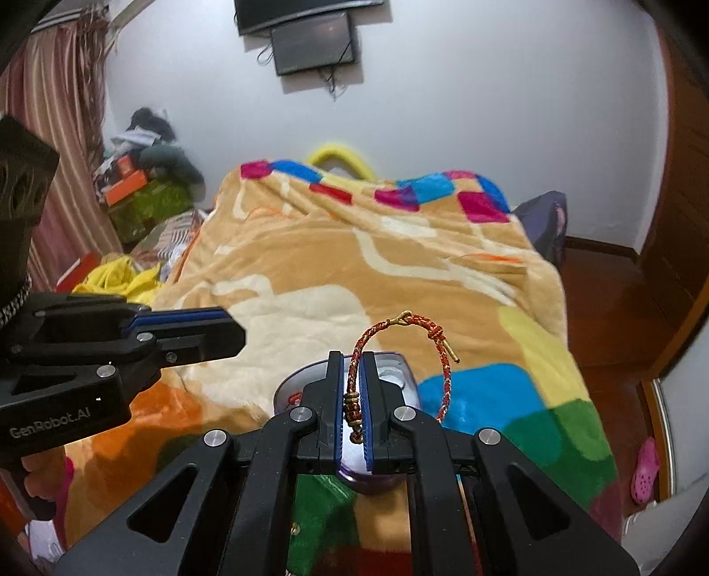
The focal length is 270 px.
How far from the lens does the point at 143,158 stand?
1136 mm

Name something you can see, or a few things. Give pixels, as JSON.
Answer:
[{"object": "red braided bracelet", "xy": [442, 350]}]

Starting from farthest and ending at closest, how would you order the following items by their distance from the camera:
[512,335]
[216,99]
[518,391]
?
[216,99] > [512,335] > [518,391]

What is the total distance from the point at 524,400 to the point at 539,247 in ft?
3.811

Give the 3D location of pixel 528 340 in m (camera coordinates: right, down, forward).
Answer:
(0.176, 0.045, 0.217)

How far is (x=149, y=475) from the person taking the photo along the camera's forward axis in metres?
0.130

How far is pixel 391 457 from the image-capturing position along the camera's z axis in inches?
2.57

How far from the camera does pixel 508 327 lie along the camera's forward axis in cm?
23.4

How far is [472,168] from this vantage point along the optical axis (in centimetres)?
116.6

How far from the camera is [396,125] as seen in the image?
1.125 metres

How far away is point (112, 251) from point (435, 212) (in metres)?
1.945

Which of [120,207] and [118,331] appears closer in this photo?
[118,331]

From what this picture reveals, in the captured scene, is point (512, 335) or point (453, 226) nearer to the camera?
point (512, 335)

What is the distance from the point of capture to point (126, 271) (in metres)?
0.593

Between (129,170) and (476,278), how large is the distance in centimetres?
171.4

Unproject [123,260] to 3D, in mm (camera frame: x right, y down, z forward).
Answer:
(-644, -94, 598)

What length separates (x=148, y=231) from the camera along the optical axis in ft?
3.979

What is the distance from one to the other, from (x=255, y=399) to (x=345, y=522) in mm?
120
